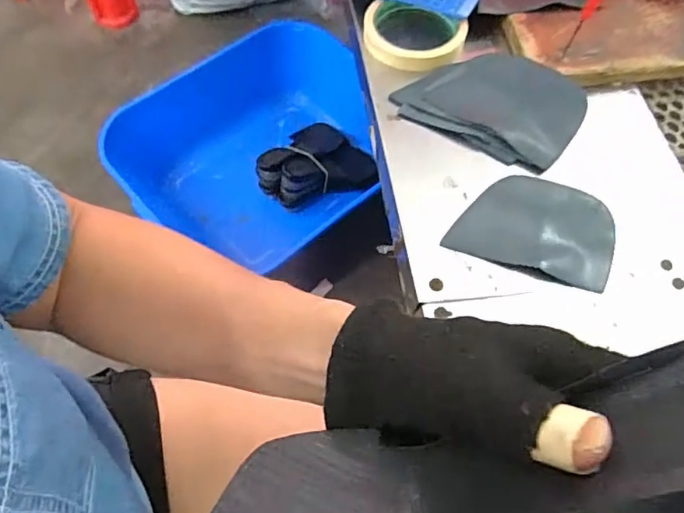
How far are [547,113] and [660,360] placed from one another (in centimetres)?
33.1

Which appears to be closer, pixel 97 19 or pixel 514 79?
pixel 514 79

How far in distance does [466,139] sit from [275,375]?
0.279 m

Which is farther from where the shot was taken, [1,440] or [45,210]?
[45,210]

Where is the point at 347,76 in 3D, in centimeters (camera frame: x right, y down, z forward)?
(1.2, -44.0, 131.8)

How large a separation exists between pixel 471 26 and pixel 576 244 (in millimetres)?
241

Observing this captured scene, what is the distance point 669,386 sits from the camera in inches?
6.25

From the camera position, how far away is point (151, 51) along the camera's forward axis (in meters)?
1.492

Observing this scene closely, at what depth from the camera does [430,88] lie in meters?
0.466

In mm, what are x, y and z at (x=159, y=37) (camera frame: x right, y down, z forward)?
(-520, -622, 1529)

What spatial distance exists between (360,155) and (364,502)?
1.143 metres

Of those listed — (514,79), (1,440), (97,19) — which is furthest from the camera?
(97,19)

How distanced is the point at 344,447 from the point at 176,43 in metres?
1.543

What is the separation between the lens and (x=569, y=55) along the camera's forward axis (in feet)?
1.543

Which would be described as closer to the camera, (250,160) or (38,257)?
(38,257)

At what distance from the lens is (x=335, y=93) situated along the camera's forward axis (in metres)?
1.349

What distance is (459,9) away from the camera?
1.575ft

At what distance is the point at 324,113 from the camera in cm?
137.9

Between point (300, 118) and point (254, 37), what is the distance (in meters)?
0.221

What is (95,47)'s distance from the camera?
1.542 meters

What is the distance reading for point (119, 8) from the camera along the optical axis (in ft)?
4.965

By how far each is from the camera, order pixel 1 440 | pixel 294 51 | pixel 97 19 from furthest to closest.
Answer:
pixel 97 19, pixel 294 51, pixel 1 440

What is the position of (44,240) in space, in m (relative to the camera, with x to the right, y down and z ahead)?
(-0.149, -0.008, 0.270)
